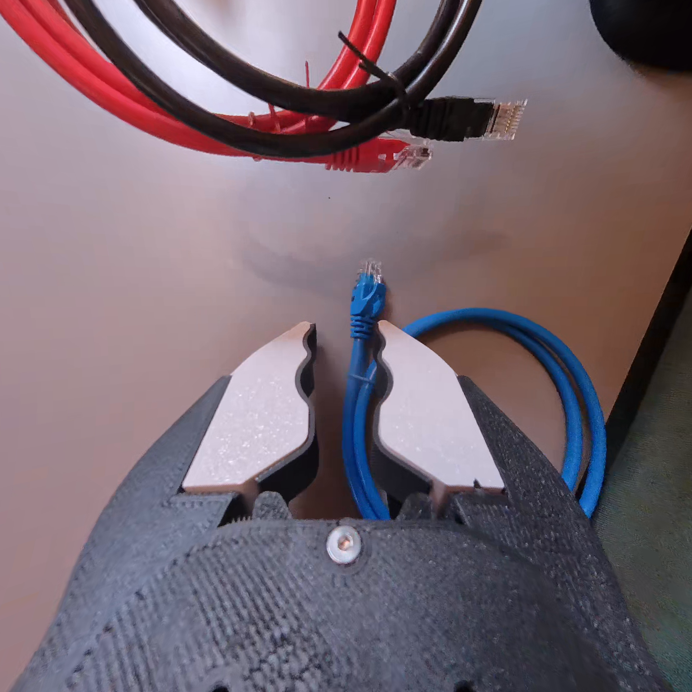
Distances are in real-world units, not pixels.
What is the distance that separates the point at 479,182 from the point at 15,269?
0.246m

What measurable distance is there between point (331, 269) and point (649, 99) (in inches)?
8.04

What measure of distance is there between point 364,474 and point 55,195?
0.212 metres

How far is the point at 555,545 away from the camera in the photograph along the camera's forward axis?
0.054 metres

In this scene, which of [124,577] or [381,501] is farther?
[381,501]

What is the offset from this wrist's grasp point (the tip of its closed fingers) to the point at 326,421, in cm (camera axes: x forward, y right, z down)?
(0.4, -1.0, 4.8)

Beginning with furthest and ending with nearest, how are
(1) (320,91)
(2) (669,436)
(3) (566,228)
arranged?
1. (3) (566,228)
2. (2) (669,436)
3. (1) (320,91)

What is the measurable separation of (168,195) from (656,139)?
26.9 centimetres

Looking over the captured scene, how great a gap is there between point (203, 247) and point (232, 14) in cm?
13.2

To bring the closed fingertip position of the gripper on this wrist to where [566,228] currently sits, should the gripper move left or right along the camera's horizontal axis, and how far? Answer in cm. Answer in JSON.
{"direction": "right", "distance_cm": 12.0}

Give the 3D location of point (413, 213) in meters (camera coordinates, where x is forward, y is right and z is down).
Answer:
(0.156, 0.037, -0.072)

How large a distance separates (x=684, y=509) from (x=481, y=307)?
0.382 feet

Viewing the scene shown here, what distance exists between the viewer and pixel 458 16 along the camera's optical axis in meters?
0.082

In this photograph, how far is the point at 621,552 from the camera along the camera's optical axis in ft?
0.434

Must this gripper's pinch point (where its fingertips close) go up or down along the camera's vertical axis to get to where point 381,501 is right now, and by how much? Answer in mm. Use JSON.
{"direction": "down", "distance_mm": 84}

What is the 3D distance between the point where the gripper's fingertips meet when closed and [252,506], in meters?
0.094

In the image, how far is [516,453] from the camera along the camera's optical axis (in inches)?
2.77

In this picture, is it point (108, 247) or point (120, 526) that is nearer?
point (120, 526)

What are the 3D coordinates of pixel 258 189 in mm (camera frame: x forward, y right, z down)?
(155, -47, -83)

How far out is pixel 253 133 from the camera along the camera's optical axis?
0.258ft

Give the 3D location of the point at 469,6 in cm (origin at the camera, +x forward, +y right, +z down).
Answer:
(8.1, 3.4, -9.5)

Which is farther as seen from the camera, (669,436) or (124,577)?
(669,436)

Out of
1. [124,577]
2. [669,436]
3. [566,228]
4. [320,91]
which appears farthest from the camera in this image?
[566,228]

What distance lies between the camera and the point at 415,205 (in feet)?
0.514

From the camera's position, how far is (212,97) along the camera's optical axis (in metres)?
0.157

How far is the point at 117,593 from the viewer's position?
0.047 metres

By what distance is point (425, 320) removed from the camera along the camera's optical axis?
145 mm
